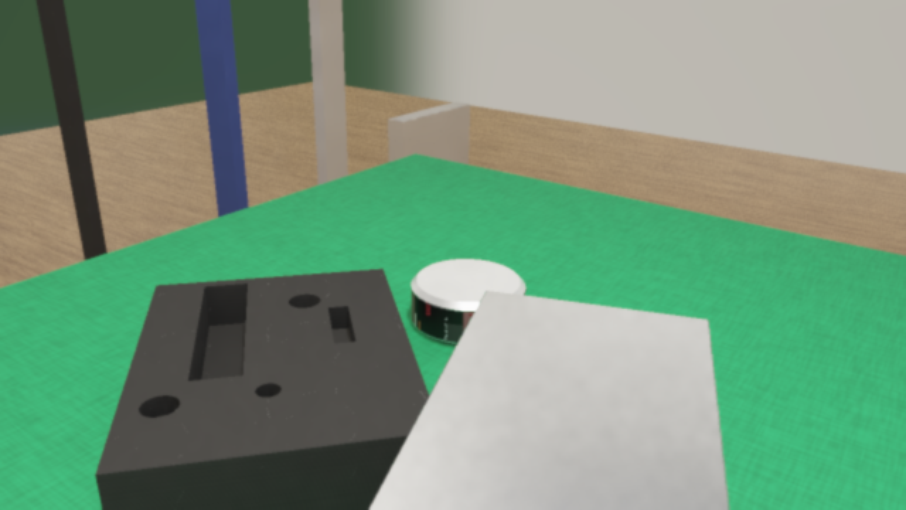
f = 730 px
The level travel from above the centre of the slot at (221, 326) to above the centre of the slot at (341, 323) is 7 cm.
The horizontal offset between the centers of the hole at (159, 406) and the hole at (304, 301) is 13 cm.
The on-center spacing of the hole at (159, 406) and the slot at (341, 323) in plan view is 12 cm.
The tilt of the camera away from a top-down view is 67 degrees.
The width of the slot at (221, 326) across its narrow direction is 3 cm.
